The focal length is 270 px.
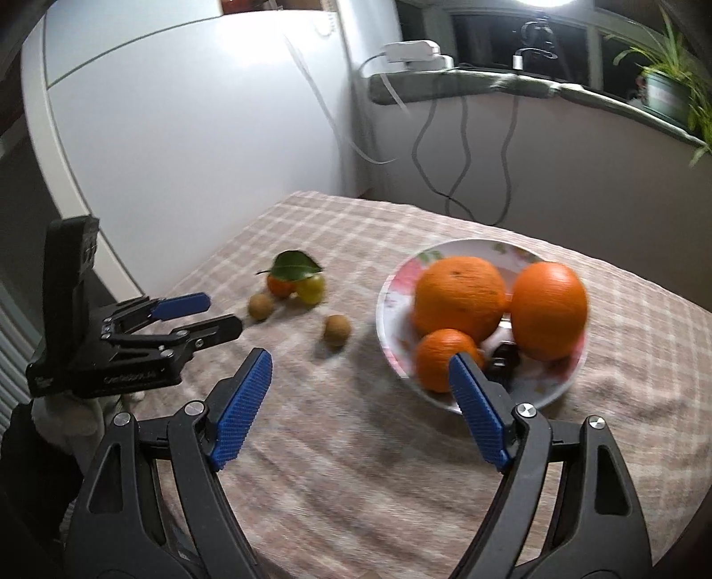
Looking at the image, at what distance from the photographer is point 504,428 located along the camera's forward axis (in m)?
0.06

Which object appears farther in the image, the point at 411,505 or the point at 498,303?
the point at 498,303

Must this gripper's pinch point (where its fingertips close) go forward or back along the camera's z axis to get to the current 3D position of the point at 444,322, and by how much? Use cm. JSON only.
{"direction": "forward", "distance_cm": 4.6}

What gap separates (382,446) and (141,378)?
0.513 ft

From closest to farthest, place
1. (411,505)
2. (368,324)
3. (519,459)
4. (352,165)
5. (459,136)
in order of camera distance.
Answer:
(519,459)
(411,505)
(368,324)
(459,136)
(352,165)

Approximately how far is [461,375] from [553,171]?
0.55 metres

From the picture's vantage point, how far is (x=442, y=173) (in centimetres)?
57.4

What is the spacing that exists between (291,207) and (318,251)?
15.9 cm

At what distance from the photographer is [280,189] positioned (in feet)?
1.68

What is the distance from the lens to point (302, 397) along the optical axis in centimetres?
20.1

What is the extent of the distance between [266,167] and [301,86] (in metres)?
0.20

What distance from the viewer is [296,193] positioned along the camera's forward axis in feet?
1.61

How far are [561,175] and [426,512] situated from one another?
1.945ft

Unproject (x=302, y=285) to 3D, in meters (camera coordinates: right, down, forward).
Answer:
(-0.054, 0.004, 0.269)

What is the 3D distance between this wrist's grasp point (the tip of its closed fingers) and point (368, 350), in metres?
0.10

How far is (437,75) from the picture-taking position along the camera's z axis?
433 mm

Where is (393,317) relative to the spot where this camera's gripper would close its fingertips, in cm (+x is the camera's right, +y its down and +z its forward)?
(2.7, -0.8, 8.4)

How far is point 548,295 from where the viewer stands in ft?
0.47

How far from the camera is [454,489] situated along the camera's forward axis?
0.420 feet

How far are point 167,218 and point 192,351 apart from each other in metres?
0.31

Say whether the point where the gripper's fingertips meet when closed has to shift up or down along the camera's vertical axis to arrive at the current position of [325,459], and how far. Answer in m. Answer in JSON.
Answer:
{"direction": "down", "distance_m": 0.087}

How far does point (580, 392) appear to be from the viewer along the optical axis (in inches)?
5.86

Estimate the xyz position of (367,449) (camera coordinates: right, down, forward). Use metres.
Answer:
(0.007, 0.114, 0.162)

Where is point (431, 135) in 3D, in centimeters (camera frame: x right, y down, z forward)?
(16.3, -32.0, 52.8)

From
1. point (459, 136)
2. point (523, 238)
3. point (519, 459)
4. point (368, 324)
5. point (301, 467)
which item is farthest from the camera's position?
point (459, 136)

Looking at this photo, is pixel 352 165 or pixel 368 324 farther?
pixel 352 165
